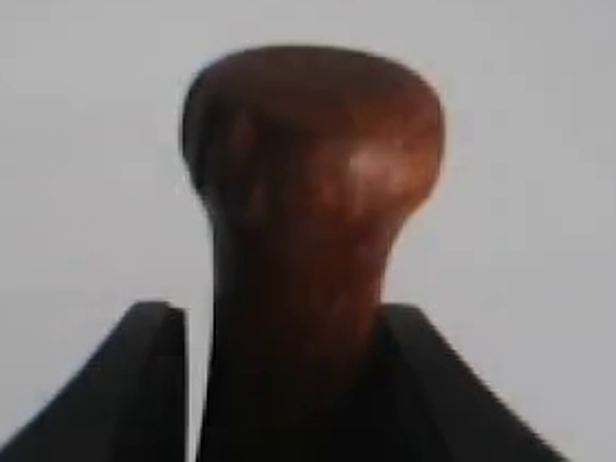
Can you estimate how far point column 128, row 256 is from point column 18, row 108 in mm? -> 62 millimeters.
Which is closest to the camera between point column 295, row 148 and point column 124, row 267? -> Point column 295, row 148.
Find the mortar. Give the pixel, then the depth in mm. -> No mortar in view, so I can't say.
